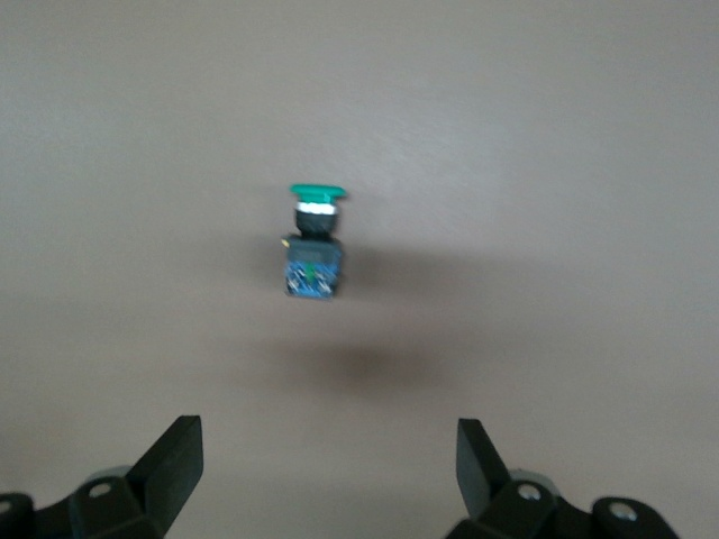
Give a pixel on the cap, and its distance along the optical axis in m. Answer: (312,241), 0.30 m
